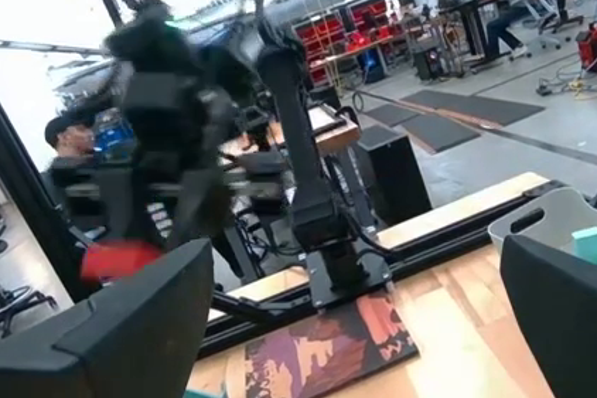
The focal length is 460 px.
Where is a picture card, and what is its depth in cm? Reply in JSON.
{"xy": [326, 353], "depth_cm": 58.6}
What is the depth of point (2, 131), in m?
0.588
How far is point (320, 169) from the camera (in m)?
0.679
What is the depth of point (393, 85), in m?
5.976
